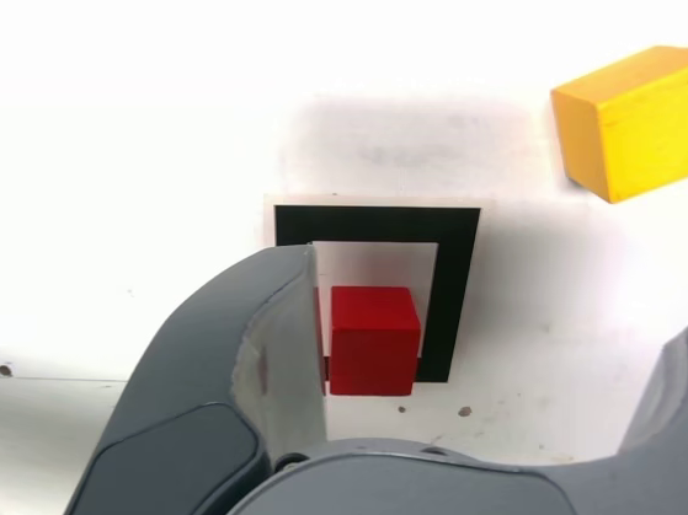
**To grasp the red cube seen at x=374, y=341, what opening width is needed?**
4.0 cm.

**camera to the red cube seen at x=374, y=341 distance pls**
21.8 cm.

**what is distance of the yellow cube seen at x=640, y=116 to the camera**
16.5 cm.

